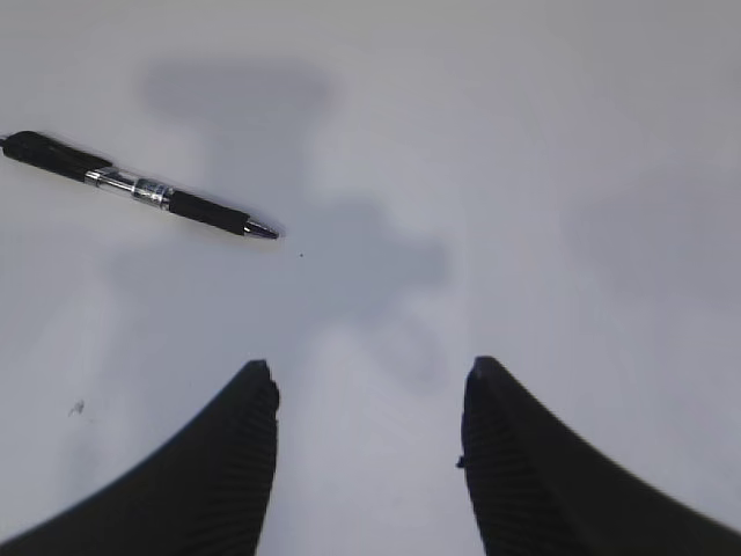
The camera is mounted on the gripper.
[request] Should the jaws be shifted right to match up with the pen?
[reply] no
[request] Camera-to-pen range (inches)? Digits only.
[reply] 11.0
